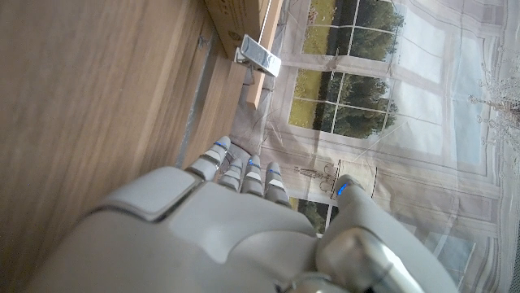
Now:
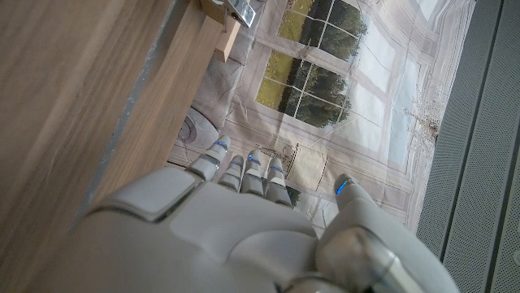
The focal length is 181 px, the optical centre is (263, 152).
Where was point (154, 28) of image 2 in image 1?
[190, 97]
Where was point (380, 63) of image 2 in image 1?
[427, 52]
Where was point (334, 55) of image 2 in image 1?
[368, 58]
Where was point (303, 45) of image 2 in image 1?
[331, 57]
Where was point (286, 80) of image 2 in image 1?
[317, 96]
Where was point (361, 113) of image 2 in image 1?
[412, 114]
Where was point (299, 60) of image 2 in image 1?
[329, 73]
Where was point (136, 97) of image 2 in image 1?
[182, 158]
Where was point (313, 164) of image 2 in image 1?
[361, 180]
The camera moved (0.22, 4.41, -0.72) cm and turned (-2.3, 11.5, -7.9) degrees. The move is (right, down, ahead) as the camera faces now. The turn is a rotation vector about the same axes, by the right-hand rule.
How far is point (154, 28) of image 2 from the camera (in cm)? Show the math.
Same point in image 1: (190, 97)
Lens distortion: small, but non-square pixels can throw off triangulation
Estimated depth: about 20.8 cm
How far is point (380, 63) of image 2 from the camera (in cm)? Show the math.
Same point in image 1: (427, 52)
Lens distortion: small, but non-square pixels can throw off triangulation
Estimated depth: about 59.1 cm
